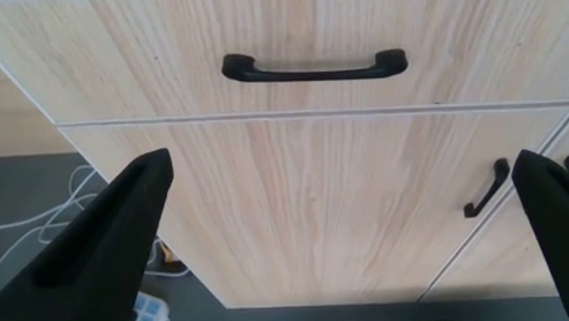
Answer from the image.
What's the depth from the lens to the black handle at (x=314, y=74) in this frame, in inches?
12.3 in
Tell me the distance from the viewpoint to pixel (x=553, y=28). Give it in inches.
11.4 in
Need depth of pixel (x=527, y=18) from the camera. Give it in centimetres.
28.2 cm
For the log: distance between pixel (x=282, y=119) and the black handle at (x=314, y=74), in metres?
0.078 m
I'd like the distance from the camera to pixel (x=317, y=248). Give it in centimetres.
66.2 cm
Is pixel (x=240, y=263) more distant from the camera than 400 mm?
yes
